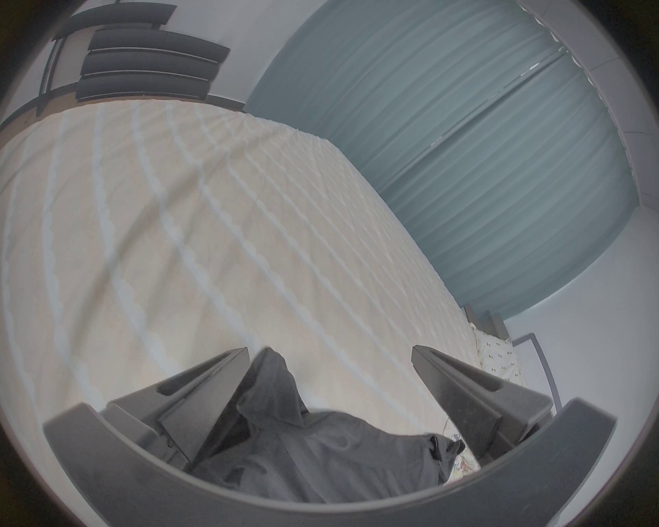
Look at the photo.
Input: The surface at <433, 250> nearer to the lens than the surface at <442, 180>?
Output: No
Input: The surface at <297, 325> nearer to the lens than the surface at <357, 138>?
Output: Yes
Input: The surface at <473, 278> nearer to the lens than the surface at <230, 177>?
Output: No
